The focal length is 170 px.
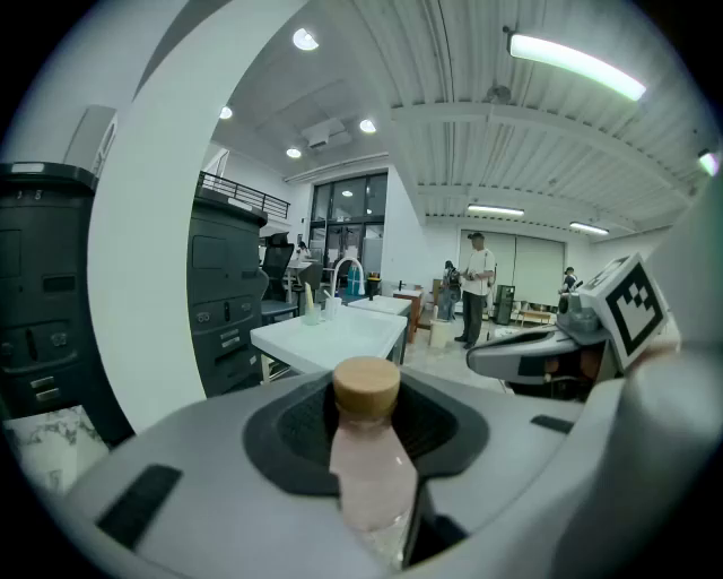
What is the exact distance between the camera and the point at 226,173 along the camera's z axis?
3661 mm

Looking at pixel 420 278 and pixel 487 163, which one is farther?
pixel 420 278

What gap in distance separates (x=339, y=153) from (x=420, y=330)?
570.2 centimetres

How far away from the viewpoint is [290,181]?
574.7 centimetres

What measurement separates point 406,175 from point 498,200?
2.02 m

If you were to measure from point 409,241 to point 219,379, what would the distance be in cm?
488.6

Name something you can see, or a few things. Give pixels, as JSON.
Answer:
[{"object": "pale pink bottle", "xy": [368, 459]}]

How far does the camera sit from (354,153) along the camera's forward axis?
175.62 inches

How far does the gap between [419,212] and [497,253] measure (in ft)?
8.24

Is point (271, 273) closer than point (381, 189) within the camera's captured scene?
Yes

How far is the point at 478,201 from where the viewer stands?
2.94m

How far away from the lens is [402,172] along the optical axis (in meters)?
2.25

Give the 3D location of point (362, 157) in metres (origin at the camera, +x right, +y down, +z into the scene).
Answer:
(-0.010, -3.926, 4.411)

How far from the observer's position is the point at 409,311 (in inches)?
65.90

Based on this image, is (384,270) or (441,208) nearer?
(441,208)

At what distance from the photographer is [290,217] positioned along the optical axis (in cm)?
605.6

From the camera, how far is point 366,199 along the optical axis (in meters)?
5.22

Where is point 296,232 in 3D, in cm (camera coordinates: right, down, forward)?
(-246.2, -207.7, 598.0)
